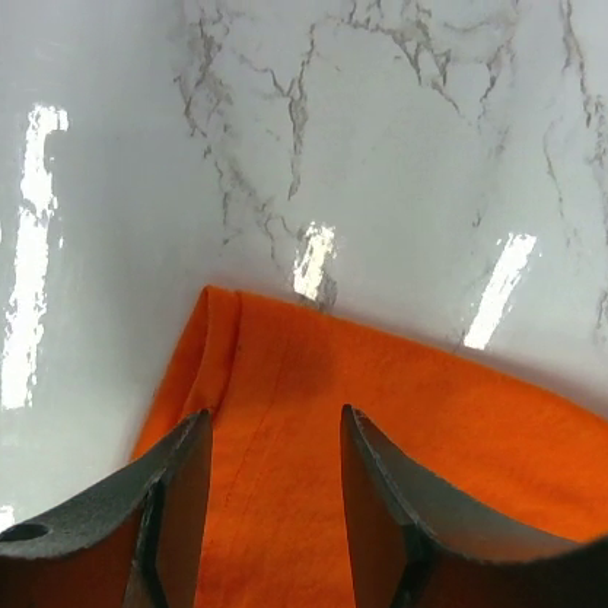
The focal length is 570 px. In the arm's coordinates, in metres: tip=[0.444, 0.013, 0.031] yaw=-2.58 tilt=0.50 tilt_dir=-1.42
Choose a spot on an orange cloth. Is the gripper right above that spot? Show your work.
Orange cloth: pixel (276, 368)
Where the gripper would land: (263, 399)
Offset right in the image ≈ 0.004 m
Offset up in the image ≈ 0.010 m
Image right, in the arm's axes = (cos(yaw), sin(yaw)) = (cos(-2.58), sin(-2.58)) = (-0.846, -0.533)
Image up, in the arm's axes = (-sin(yaw), cos(yaw)) = (0.533, -0.846)
Move = offset right × image right + offset up × image up = 0.004 × (-0.846, -0.533) + 0.010 × (0.533, -0.846) = (0.002, -0.011) m
Goal = tip + move = (0.444, 0.013) + (0.002, -0.011) = (0.446, 0.002) m
Length of the move = √(0.002² + (-0.011)²) = 0.011 m
Lined up (within 0.02 m)? 0.011 < 0.02, so yes
